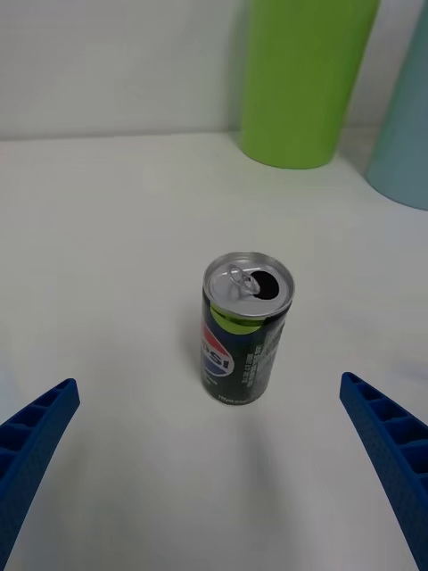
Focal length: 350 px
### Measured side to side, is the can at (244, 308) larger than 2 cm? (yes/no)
Yes

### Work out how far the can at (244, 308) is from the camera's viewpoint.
18.9 cm

